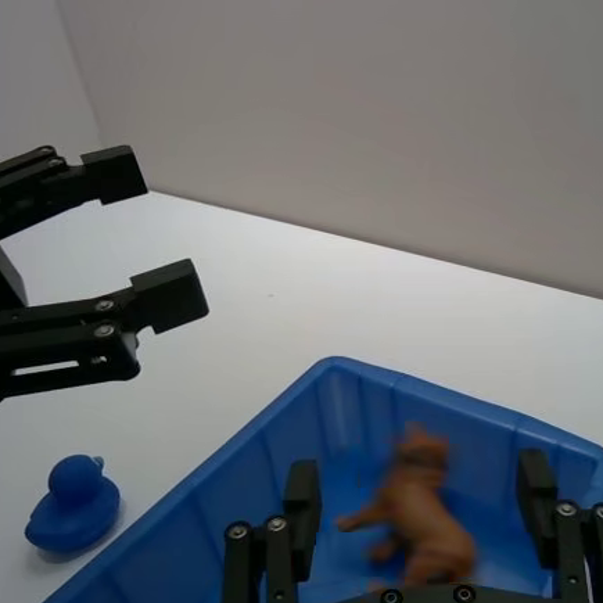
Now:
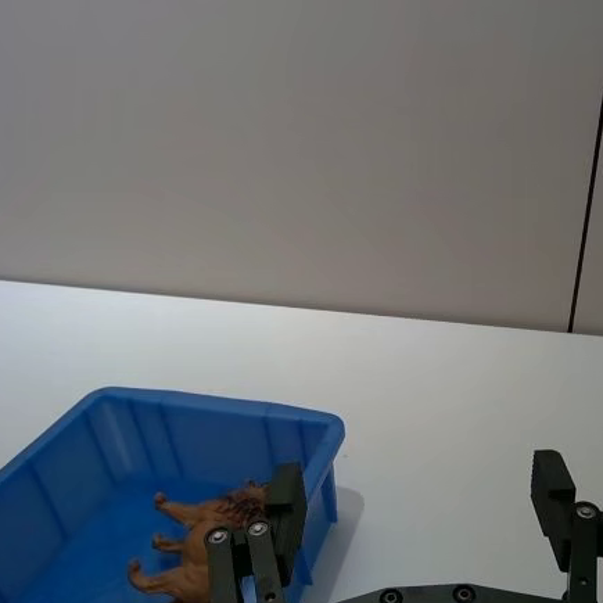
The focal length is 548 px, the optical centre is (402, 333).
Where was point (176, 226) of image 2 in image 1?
[406, 173]
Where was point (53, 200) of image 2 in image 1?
[289, 133]
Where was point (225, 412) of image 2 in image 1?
[466, 413]
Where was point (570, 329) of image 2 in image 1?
out of view
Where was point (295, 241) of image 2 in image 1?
[536, 205]
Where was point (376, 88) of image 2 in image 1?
out of view
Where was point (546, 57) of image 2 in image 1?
out of view
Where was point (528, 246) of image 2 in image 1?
out of view
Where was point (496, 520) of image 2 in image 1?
out of view
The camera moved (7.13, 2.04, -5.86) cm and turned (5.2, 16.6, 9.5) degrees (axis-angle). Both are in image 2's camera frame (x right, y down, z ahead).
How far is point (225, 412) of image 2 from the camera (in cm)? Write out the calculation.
Same point in image 1: (466, 413)
Lens distortion: small
Without the rotation = (466, 413) rotated by (-5.2, -16.6, -9.5) degrees = (323, 467)
Parallax in x = 323 - 225 = 98 px
Pixels from centre = 323 - 402 = -79 px
Depth = (focal length * move right - pixels from centre * move ahead) / parallax = (548 * 7.13 - (-79) * (-5.86)) / 98 = (3907.24 - 462.94) / 98 = 3444.3 / 98 = 35.1 cm
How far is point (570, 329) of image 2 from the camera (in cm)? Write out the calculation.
Same point in image 1: out of view, so can't triangulate
Depth ~ 56.4 cm
